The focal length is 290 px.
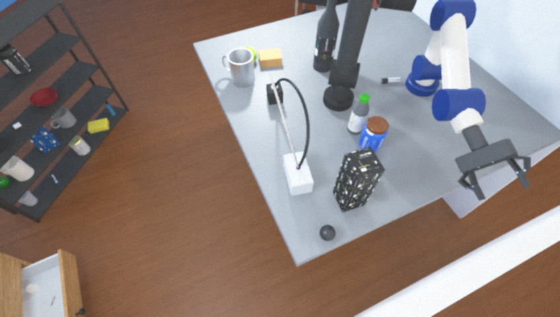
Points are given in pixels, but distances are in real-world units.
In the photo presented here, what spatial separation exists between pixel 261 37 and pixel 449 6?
71.9 cm

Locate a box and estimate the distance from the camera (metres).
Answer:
(357, 178), 0.675 metres

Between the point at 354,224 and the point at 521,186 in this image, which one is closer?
the point at 354,224

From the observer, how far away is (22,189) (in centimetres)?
146.6

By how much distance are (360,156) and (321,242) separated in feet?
0.849

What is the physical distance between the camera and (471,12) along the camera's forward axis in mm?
872

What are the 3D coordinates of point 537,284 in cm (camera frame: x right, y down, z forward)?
(122.9, 60.3, 140.6)

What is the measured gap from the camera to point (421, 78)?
3.392 ft

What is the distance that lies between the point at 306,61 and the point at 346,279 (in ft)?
3.355

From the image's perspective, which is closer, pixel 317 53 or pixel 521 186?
pixel 317 53

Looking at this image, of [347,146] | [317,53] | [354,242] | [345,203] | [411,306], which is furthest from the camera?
[354,242]

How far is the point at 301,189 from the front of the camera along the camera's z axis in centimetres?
84.4

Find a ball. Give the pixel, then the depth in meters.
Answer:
[327,232], 0.764 meters

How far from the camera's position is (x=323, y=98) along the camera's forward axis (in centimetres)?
106.5

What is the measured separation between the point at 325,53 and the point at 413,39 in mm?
469

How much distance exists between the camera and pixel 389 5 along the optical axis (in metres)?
0.809

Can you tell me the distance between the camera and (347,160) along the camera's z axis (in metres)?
0.702

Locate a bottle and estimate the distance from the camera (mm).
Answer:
[358, 115], 913 mm

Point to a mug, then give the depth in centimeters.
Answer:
(240, 71), 105.1 centimeters

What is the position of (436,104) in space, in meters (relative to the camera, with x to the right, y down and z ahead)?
(0.433, -0.150, 0.814)

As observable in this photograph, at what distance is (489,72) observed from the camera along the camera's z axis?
3.815ft
